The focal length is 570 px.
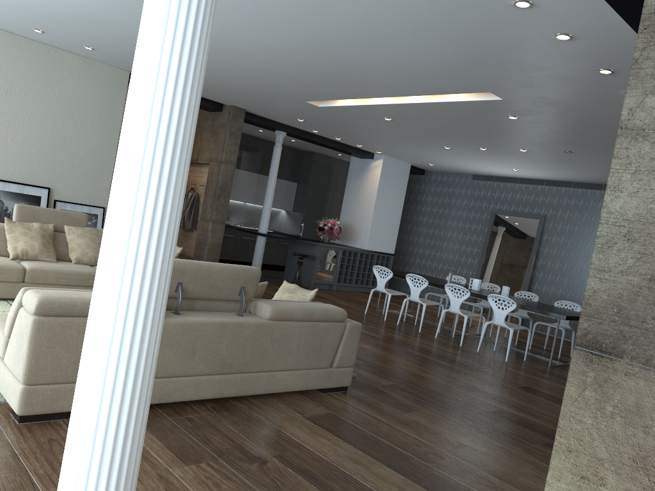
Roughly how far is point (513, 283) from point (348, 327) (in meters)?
7.72

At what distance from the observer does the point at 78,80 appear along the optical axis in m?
7.80

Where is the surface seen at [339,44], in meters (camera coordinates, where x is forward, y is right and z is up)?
(5.24, 0.11, 1.86)

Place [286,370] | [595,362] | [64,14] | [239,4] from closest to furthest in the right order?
[595,362] → [286,370] → [239,4] → [64,14]

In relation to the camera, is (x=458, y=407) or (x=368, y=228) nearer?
(x=458, y=407)

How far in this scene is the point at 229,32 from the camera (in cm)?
550

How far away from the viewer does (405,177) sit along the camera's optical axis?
41.7ft

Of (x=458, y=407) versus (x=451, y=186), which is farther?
(x=451, y=186)

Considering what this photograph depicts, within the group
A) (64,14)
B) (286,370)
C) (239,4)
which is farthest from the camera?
(64,14)

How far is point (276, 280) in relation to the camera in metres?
11.6

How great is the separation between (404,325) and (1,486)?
22.7ft

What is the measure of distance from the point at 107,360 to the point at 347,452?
8.10 ft

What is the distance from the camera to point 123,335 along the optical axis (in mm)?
1306

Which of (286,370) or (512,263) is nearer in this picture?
(286,370)

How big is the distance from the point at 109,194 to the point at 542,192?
320 inches

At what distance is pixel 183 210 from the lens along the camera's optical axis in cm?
1025

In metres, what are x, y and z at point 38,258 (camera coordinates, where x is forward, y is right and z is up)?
(6.05, -3.08, -0.14)

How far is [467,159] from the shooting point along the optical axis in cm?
1060

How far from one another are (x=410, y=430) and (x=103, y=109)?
6.41m

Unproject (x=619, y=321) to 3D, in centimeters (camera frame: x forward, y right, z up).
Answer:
(250, 129, -33)

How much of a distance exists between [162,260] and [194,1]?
60 cm

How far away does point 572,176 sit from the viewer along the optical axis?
405 inches

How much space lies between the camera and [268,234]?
10.8 m
